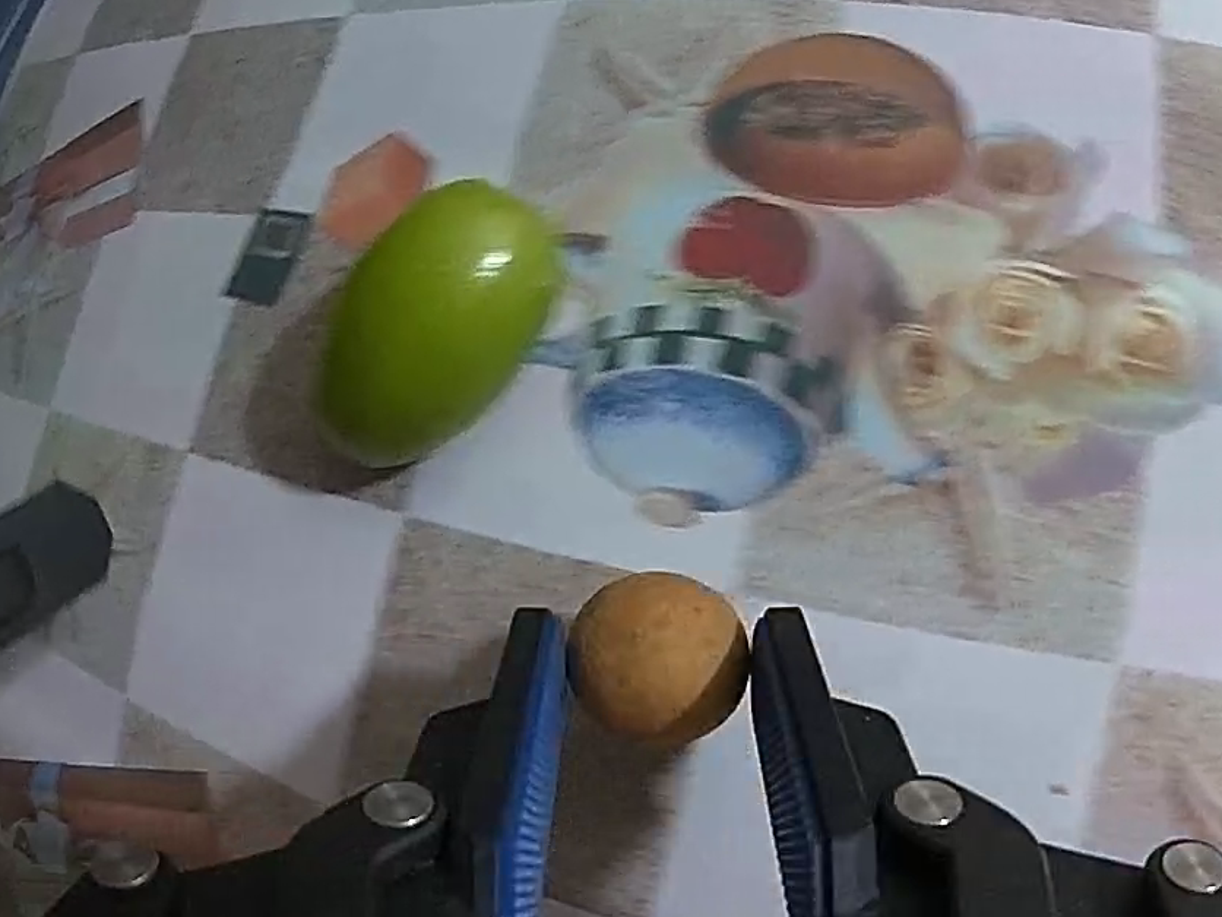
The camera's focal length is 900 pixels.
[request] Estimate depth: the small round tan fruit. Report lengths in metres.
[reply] 0.120 metres
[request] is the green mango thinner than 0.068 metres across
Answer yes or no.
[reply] yes
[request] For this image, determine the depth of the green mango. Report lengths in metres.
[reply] 0.147 metres
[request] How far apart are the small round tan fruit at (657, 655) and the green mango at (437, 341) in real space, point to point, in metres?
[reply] 0.064 metres
